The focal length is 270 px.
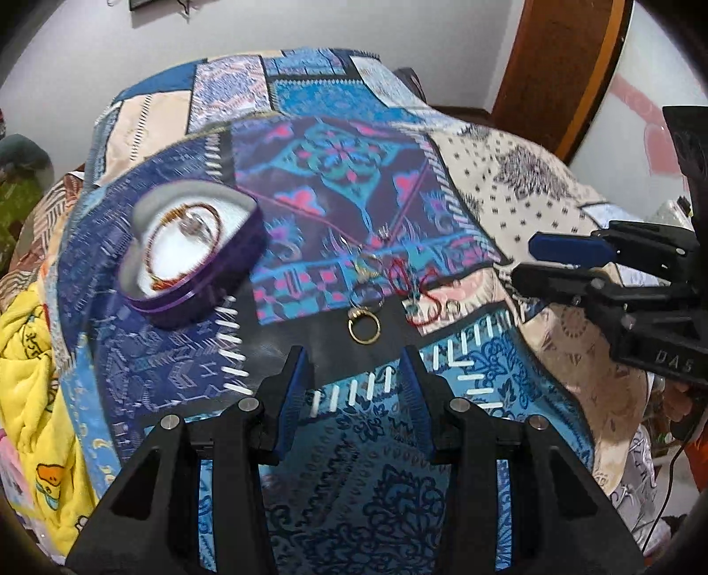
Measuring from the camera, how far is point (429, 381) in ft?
0.31

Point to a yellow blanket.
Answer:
[26, 376]

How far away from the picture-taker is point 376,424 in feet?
0.40

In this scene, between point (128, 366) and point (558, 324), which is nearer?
point (128, 366)

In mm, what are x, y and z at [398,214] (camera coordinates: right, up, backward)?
(35, 57, -212)

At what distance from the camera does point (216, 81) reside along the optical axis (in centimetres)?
42.6

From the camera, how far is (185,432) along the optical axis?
0.06 metres

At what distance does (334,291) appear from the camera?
0.17 metres

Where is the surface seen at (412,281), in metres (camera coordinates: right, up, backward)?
(0.038, 0.003, -0.179)

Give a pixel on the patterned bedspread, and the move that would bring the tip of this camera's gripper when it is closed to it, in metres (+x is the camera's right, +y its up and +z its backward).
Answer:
[336,163], offset (-0.016, 0.135, -0.078)

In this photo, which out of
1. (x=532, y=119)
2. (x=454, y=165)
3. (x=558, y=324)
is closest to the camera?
(x=558, y=324)

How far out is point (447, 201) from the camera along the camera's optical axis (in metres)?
0.23

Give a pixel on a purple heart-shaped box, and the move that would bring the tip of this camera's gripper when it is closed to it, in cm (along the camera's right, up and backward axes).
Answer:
[194,252], offset (-9.6, 5.4, -1.1)

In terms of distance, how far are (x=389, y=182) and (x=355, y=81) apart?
0.50m

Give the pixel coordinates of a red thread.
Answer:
[413, 288]

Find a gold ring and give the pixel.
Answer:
(364, 328)

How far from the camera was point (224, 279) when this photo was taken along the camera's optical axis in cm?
14.6

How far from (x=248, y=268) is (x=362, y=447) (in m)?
0.12

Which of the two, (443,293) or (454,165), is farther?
(454,165)

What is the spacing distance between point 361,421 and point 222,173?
0.702 feet

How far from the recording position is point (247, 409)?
0.07 meters

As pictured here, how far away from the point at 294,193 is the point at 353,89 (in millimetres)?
481
